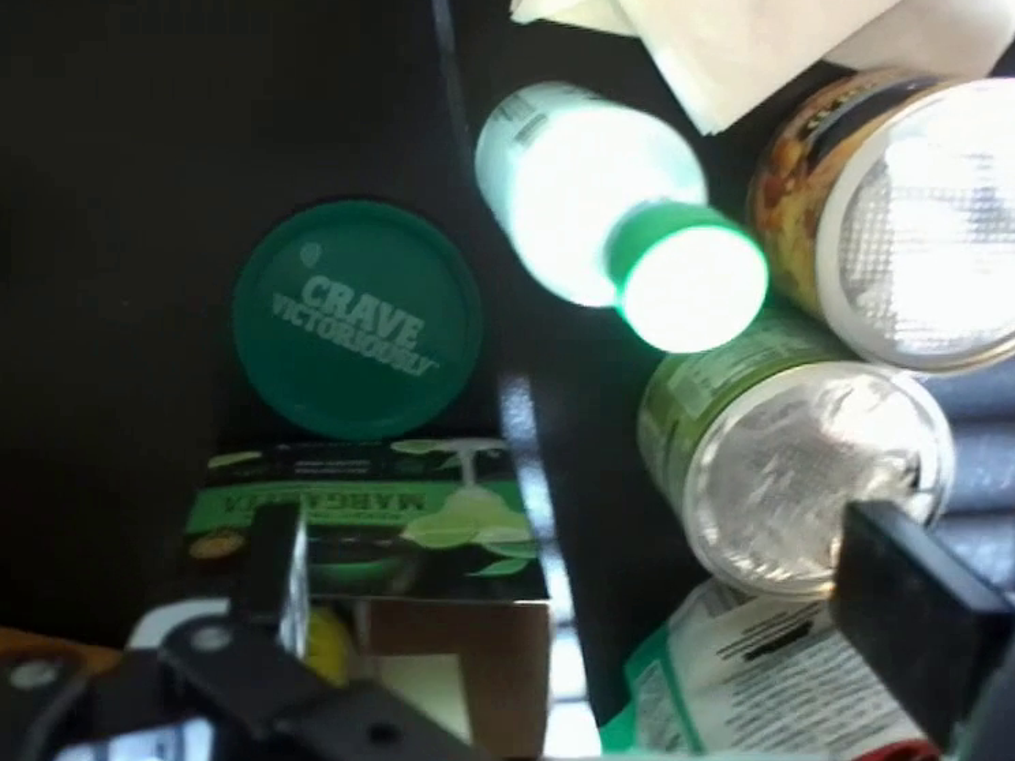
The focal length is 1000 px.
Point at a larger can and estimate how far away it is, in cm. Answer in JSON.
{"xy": [969, 225], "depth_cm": 28.9}
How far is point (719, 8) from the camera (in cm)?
30.7
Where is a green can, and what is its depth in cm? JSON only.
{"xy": [805, 478], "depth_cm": 32.2}
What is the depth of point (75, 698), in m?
0.10
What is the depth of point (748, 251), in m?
0.18
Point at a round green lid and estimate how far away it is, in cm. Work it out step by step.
Location: (358, 322)
Edge pixels: (231, 320), (483, 320)
Size in the image = 483 − 231 = 252 px
Physical size ≈ 8.8 cm
Depth = focal length × physical size ÷ size in the image = 1000 × 8.8 ÷ 252 = 34.9 cm
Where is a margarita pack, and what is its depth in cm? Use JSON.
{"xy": [382, 527], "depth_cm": 30.8}
